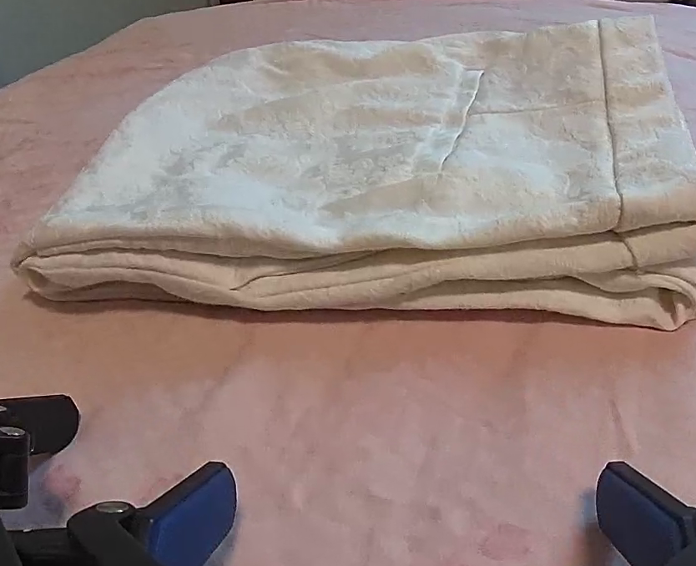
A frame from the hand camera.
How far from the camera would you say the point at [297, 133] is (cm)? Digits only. 29.5
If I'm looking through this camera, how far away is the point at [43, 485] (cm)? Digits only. 16.6
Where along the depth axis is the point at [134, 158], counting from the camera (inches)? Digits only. 11.3
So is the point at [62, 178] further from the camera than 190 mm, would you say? Yes.
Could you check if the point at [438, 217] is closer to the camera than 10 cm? No.
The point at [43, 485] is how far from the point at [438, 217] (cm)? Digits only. 15.6
